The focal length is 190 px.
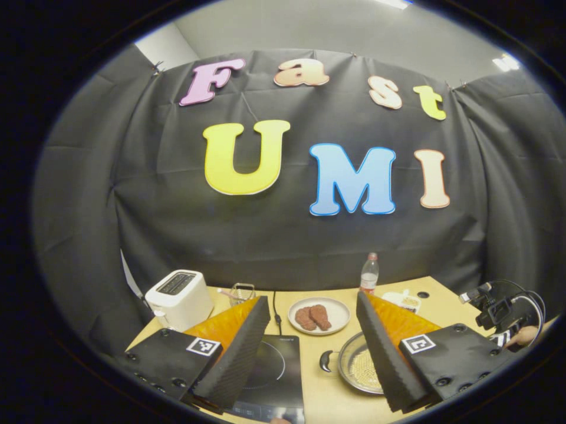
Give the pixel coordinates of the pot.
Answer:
(356, 365)

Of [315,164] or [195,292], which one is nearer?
[195,292]

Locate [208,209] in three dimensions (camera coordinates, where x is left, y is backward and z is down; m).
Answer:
(0.292, -0.695, -0.012)

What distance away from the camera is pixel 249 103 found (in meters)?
0.664

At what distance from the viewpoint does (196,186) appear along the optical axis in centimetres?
68.6

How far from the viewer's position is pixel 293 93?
0.651 metres

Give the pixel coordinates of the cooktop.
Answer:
(278, 371)

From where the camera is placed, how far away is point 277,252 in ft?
2.338

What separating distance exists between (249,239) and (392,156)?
26.91 inches

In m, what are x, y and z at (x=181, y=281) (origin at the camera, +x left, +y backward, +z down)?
(0.338, -0.509, 0.251)

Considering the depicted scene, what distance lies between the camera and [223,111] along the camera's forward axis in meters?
0.669

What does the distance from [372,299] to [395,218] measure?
0.671 meters

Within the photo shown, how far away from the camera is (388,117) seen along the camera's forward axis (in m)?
0.632

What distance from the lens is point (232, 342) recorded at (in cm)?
7.5

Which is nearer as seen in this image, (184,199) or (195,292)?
(195,292)

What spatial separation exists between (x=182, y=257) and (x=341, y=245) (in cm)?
68.0

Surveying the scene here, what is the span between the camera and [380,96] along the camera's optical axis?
629 mm

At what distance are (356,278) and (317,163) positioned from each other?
0.566 meters
